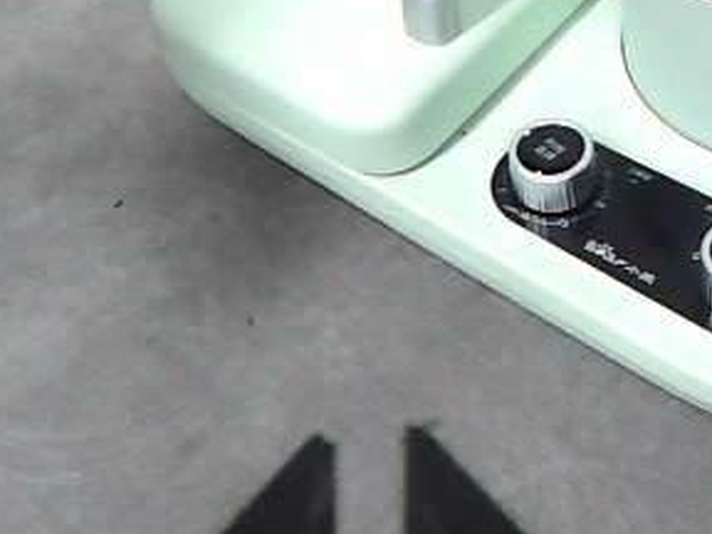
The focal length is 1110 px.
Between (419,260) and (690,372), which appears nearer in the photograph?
(690,372)

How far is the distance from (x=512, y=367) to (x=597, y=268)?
0.068 metres

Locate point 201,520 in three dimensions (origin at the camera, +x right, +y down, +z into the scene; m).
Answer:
(-0.062, 0.102, 0.457)

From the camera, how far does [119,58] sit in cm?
63.3

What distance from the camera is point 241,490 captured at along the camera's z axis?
46.0cm

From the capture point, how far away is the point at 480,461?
0.444m

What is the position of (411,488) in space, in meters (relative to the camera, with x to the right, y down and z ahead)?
(0.006, 0.024, 0.122)

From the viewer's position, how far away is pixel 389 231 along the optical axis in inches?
20.48

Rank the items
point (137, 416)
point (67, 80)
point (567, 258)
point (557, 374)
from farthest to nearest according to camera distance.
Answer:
point (67, 80), point (137, 416), point (557, 374), point (567, 258)

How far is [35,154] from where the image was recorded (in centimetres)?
60.2

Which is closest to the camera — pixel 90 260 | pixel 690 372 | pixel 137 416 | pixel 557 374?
pixel 690 372

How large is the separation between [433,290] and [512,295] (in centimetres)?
5.6

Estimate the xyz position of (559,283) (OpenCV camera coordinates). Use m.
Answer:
(0.077, 0.006, 0.420)

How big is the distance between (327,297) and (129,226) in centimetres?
11.8

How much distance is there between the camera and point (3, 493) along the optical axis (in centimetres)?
48.3

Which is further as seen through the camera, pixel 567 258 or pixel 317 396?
pixel 317 396

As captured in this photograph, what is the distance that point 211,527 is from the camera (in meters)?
0.453

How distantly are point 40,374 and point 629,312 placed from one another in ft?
0.881

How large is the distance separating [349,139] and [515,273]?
0.290ft

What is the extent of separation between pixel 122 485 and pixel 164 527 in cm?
2.9

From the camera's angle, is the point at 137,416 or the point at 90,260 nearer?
the point at 137,416

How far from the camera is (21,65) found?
2.128 ft

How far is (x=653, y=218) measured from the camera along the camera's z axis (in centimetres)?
42.3
